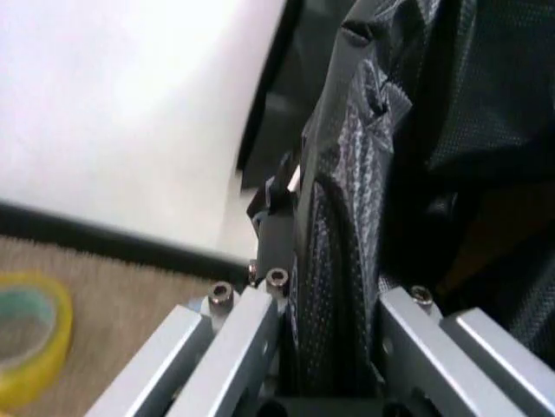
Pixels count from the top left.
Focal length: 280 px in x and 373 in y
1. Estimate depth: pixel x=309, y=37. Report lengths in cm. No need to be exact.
33 centimeters, roughly.
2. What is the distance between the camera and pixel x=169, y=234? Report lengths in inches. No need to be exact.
19 inches from the camera.
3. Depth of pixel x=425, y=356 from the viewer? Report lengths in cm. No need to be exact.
I'd say 7 centimeters.
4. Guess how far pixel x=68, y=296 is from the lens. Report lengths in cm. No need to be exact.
It's 37 centimeters away.
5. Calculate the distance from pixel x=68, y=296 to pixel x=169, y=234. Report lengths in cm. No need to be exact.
Looks like 16 centimeters.
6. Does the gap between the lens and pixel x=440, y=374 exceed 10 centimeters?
nope
